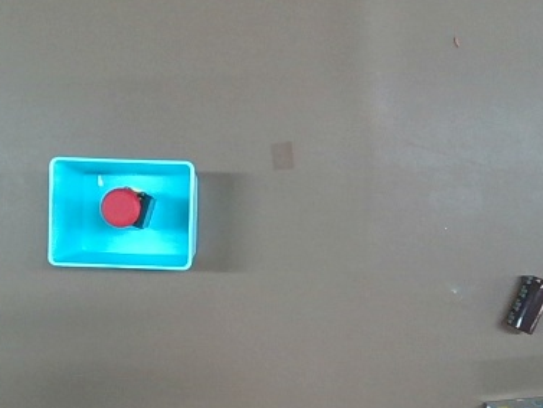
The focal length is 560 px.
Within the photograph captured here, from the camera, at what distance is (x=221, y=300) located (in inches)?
24.51

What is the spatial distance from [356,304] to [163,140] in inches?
11.13

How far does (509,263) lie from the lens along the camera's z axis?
0.618 meters

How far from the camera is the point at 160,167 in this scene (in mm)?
585

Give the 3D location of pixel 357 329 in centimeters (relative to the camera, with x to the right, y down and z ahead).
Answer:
(9.8, 14.1, 61.9)

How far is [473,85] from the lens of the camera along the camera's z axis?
62.4 centimetres

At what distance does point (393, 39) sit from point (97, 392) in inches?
20.34

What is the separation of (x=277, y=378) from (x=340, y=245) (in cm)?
16.6

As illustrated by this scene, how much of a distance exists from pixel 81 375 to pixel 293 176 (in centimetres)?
32.8

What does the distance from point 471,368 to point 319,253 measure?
21.8cm

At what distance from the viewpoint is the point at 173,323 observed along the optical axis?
0.623 metres

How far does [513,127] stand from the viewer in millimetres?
622

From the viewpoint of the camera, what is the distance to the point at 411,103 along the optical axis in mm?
624

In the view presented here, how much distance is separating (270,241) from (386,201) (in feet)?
0.451

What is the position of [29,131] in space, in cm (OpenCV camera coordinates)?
(-26.9, -7.9, 63.1)

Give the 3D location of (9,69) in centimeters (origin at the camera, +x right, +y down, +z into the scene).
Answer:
(-29.1, -14.8, 63.3)

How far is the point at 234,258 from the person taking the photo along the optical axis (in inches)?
24.55

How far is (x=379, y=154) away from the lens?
624 mm
